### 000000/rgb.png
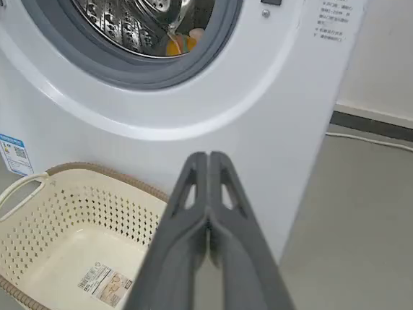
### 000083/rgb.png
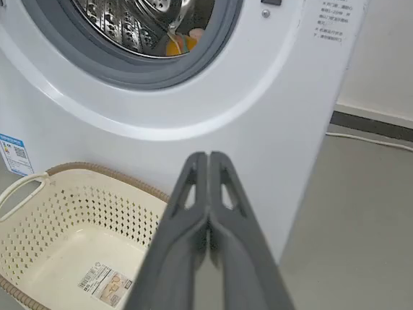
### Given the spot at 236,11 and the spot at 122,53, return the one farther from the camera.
spot at 122,53

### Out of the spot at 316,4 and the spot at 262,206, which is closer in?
spot at 316,4

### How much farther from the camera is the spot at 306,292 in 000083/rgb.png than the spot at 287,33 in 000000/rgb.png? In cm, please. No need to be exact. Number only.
25

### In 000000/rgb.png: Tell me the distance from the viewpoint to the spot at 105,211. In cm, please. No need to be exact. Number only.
69

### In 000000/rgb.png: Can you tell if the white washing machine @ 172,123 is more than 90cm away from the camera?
no

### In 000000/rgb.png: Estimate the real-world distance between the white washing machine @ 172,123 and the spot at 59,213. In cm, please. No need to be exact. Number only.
30

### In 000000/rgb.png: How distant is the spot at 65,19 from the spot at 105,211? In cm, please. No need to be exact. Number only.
36

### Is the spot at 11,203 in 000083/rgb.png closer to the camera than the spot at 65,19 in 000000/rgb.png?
no

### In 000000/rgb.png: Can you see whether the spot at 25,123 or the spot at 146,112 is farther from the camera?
spot at 25,123

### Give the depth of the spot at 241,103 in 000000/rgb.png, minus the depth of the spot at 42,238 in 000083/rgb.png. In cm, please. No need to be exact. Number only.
-17

